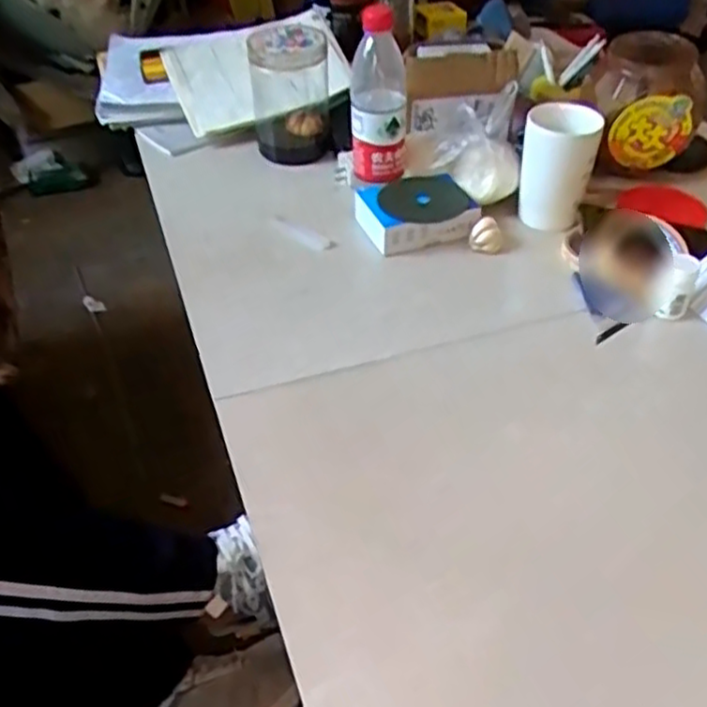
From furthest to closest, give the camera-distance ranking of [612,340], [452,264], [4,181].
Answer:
[4,181] → [452,264] → [612,340]

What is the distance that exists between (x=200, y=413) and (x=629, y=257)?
75.8cm

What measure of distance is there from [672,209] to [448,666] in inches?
25.00

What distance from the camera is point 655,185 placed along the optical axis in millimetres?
908

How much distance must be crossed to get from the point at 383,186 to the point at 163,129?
38.6 centimetres

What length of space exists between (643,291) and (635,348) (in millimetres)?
89

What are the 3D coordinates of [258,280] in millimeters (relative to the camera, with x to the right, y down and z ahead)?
(-99, -75, 764)

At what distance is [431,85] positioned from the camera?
0.905m

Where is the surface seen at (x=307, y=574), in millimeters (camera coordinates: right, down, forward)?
(-34, 160, 534)

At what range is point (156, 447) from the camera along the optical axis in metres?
1.215

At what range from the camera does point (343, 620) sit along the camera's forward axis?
0.509 meters

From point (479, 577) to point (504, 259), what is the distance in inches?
16.46

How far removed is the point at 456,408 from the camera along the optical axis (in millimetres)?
631

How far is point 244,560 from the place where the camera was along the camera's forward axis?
722mm

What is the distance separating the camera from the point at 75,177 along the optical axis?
6.411ft

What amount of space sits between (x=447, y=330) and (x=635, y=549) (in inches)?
12.10

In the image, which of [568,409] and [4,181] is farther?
[4,181]

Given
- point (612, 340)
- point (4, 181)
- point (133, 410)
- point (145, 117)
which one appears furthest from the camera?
point (4, 181)

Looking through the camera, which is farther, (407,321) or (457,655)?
(407,321)

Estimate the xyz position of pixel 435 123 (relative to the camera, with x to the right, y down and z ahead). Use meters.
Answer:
(0.103, -0.290, 0.930)

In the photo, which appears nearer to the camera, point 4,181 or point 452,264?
point 452,264

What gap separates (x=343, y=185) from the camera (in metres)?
0.953

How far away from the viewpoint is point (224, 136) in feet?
3.454
